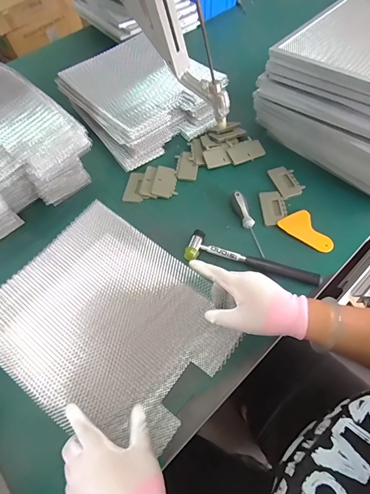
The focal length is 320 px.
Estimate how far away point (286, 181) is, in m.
0.691
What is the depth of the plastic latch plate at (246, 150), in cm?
73.9
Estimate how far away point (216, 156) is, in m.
0.737
